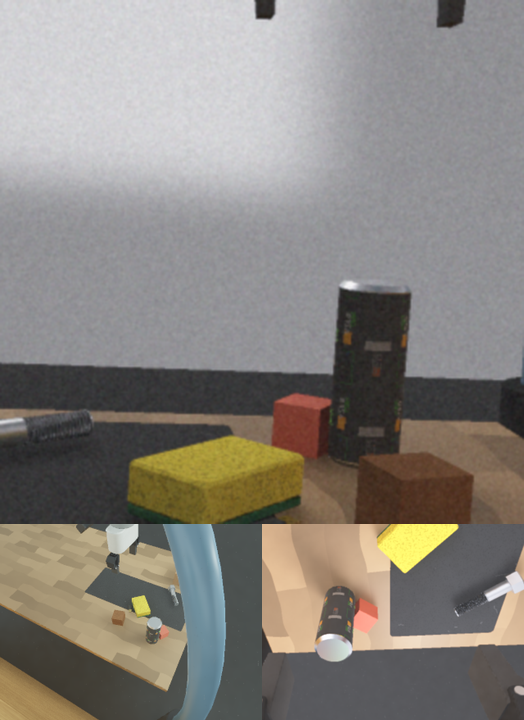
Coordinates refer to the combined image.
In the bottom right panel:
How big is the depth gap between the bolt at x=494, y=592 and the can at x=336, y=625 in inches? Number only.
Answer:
3.7
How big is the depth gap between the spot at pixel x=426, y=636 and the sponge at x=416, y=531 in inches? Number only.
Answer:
6.5
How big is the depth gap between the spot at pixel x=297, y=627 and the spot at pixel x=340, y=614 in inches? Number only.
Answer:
4.5
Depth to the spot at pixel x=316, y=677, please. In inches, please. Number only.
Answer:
69.5
